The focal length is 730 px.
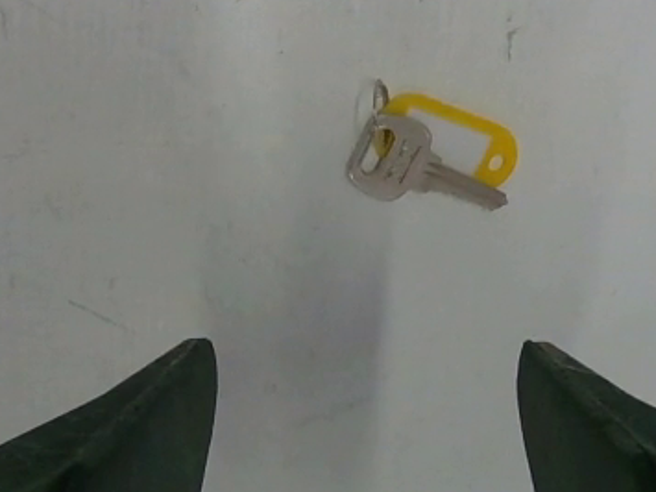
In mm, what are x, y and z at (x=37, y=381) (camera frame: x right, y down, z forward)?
(-84, 40, 216)

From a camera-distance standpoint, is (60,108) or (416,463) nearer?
(60,108)

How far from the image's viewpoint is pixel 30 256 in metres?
0.201

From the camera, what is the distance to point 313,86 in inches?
7.94

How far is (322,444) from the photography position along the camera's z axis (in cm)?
25.1

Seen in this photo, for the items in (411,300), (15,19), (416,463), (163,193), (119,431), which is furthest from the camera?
(416,463)

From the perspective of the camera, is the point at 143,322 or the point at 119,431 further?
the point at 143,322

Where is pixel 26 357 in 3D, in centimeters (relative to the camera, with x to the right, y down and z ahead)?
(-8.5, 3.2, 21.2)

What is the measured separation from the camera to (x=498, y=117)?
0.219 m

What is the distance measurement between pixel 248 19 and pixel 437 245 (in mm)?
90

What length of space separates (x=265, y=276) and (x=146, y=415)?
117mm

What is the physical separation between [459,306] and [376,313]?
0.029 m

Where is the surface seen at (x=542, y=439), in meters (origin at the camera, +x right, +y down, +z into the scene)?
(0.038, 0.034, 0.125)

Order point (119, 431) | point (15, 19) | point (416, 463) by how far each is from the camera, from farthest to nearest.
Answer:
point (416, 463)
point (15, 19)
point (119, 431)

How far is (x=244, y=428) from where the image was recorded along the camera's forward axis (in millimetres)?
240

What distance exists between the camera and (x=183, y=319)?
0.219 m

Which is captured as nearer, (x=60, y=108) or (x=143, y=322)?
(x=60, y=108)

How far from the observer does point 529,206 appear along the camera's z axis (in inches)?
9.24

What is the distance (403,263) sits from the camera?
231 mm

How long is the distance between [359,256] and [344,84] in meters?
0.053

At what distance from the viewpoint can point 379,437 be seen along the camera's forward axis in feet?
0.842

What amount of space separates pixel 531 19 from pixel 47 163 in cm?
14.0
